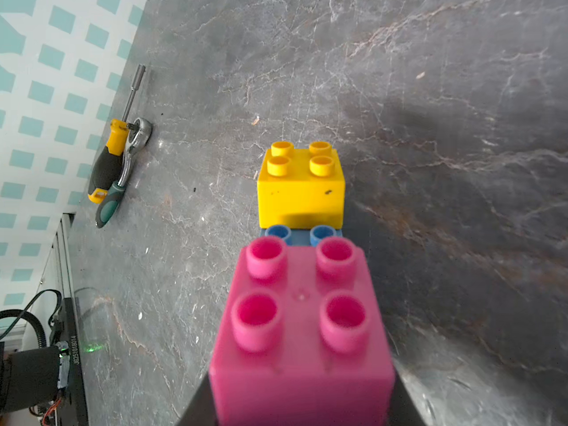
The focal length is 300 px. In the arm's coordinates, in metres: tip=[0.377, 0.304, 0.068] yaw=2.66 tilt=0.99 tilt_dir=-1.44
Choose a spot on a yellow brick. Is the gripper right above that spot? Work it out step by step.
Yellow brick: at (302, 179)
Where the gripper would land: (377, 331)
Error right in the picture ≈ 0.003 m
Error up in the picture ≈ 0.053 m
Picture right, in the arm's axes = (cos(yaw), sin(yaw)) = (cos(2.66), sin(2.66)) = (-0.886, 0.463)
Picture up, in the arm's axes = (-sin(yaw), cos(yaw)) = (-0.463, -0.886)
Move = error right * picture right + error up * picture up = 0.003 * (-0.886, 0.463) + 0.053 * (-0.463, -0.886) = (-0.027, -0.046) m
Target = tip + move = (0.377, 0.304) + (-0.027, -0.046) = (0.350, 0.258) m
Length of the move = sqrt((-0.027)^2 + (-0.046)^2) = 0.053 m
Lined up (within 0.02 m)? 0.053 >= 0.02, so no
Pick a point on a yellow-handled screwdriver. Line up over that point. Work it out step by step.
Yellow-handled screwdriver: at (107, 166)
Where the gripper would land: (377, 331)
Error right in the picture ≈ -0.356 m
Error up in the picture ≈ 0.149 m
Picture right, in the arm's axes = (cos(yaw), sin(yaw)) = (cos(2.66), sin(2.66)) = (-0.886, 0.463)
Picture up, in the arm's axes = (-sin(yaw), cos(yaw)) = (-0.463, -0.886)
Move = error right * picture right + error up * picture up = -0.356 * (-0.886, 0.463) + 0.149 * (-0.463, -0.886) = (0.246, -0.297) m
Target = tip + move = (0.377, 0.304) + (0.246, -0.297) = (0.623, 0.007) m
Length of the move = sqrt(0.246^2 + (-0.297)^2) = 0.386 m
Lined up before the move (within 0.02 m)? 0.386 >= 0.02, so no
